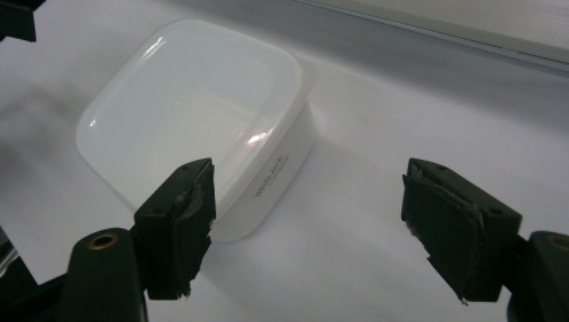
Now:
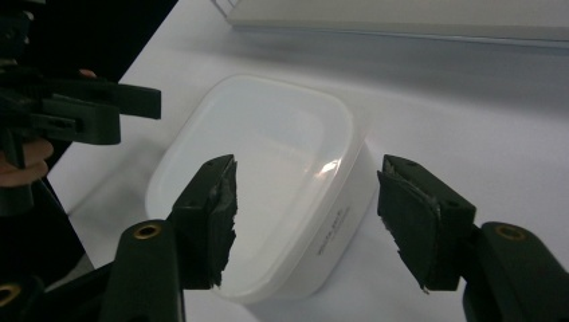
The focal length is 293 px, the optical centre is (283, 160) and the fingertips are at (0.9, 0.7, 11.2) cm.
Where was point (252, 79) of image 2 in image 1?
[203, 28]
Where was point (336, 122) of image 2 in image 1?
[282, 78]
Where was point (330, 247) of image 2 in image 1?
[269, 189]
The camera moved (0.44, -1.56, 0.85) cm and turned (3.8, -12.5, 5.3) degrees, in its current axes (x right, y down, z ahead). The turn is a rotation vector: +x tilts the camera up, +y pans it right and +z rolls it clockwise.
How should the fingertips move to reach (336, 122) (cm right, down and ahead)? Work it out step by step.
Match in image 1: (282, 78)
Lens distortion: small
Corrected for the turn = (282, 78) rotated by (-3.8, 12.5, -5.3) degrees = (340, 95)
Shift in y = 95 − 122 = -27 px
Pixels from centre = 95 − 160 = -65 px
Depth = (focal length × move down − pixels from centre × move ahead) / shift = (293 × (-1.56) − (-65) × 0.85) / (-27) = (-457.08 − (-55.25)) / (-27) = -401.83 / (-27) = 14.9 cm
Right of the camera = (x − centre x) × depth / focal length = (336 − 283) × 14.9 / 293 = 2.7 cm
Down from the camera = (y − centre y) × depth / focal length = (122 − 160) × 14.9 / 293 = -1.9 cm
Offset = (right, down, depth) − fingertips = (2.7, -1.9, 14.9) − (0.9, 0.7, 11.2) = (1.8, -2.6, 3.7) cm
Between the fingers? no
